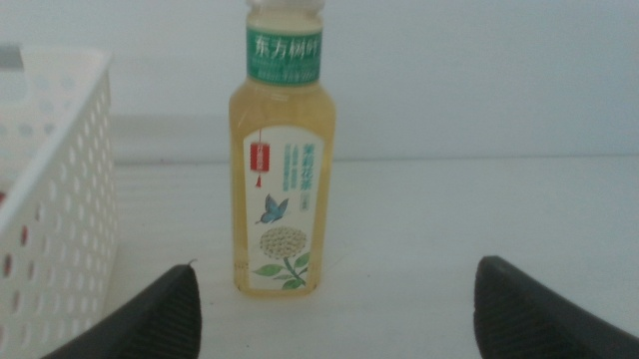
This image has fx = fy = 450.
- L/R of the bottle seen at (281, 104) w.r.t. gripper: Left
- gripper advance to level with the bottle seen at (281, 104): 0.133 m
